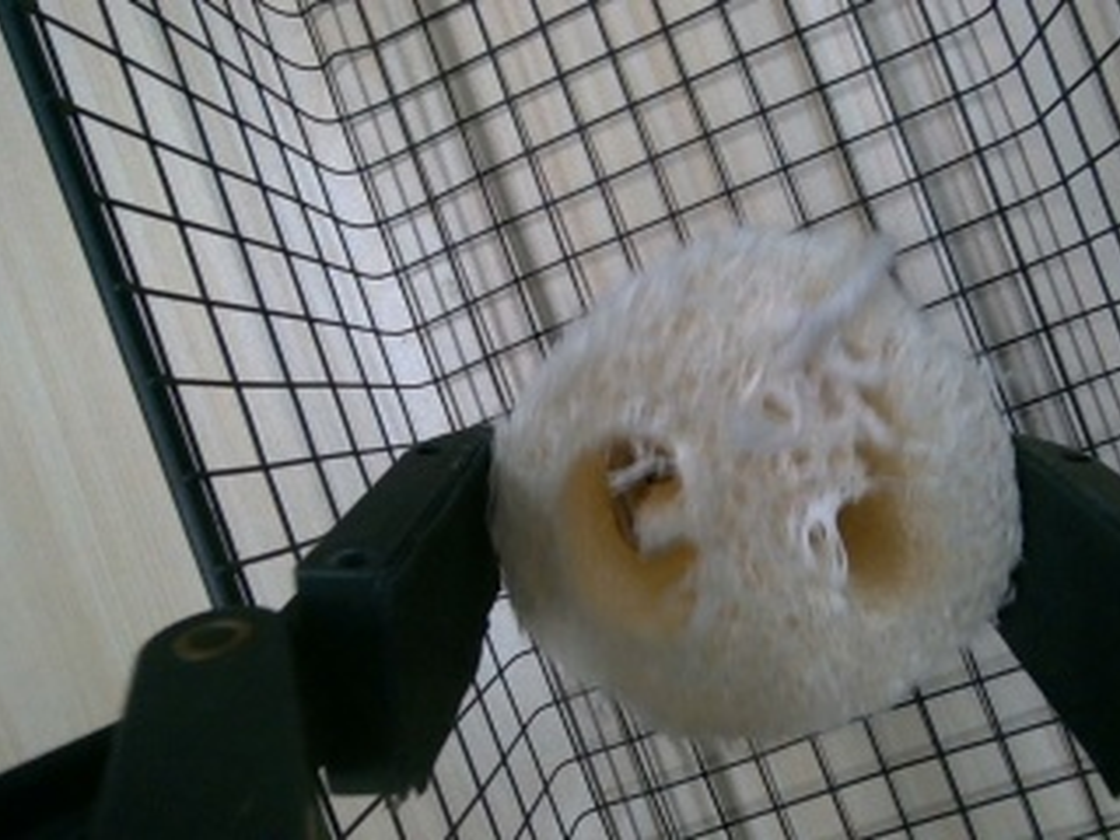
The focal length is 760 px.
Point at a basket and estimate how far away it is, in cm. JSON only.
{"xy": [372, 176], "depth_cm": 17.8}
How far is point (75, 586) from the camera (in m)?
0.19
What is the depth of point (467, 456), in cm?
8.8
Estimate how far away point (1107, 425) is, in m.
0.16
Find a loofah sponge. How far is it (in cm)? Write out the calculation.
Position in the image: (754, 526)
Opposite edges: (550, 653), (951, 347)
Size in the image = sqrt((951 - 550)**2 + (653 - 347)**2) = 504 px
Actual size ~ 5.6 cm
Depth = focal length * actual size / size in the image = 760 * 5.6 / 504 = 8.4 cm
